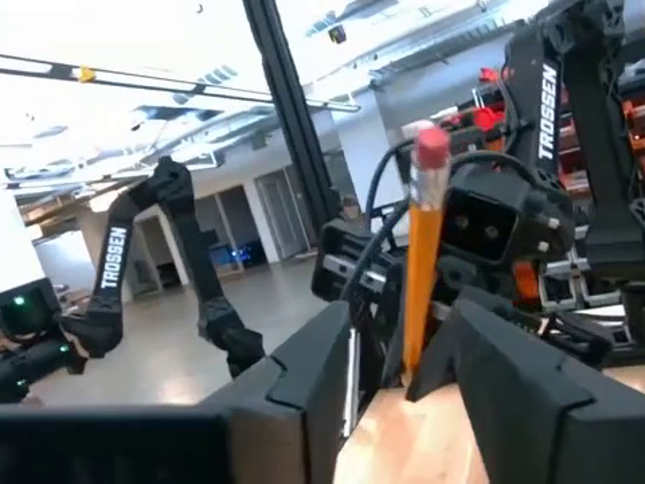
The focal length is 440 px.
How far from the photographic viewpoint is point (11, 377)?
64.4cm

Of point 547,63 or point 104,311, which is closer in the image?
point 547,63

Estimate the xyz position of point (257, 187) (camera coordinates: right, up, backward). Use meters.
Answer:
(-0.776, 0.658, -5.347)

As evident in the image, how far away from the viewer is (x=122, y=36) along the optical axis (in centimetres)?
386.5

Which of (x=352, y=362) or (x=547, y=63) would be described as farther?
(x=352, y=362)

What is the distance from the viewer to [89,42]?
150.86 inches

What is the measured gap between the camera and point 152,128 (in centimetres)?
510.8

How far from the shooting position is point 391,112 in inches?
198.76

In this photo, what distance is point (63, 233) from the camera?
17.086ft

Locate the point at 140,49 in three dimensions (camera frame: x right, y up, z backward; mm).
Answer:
(-1629, 1735, -4029)

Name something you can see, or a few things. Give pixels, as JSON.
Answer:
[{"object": "pencil", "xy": [425, 230]}]

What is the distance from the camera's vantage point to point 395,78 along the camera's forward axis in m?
4.990

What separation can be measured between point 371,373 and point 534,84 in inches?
16.58

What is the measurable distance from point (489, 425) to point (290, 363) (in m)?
0.041

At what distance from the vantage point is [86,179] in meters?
5.236

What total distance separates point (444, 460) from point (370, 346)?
20.7 cm

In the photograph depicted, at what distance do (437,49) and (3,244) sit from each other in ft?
16.941
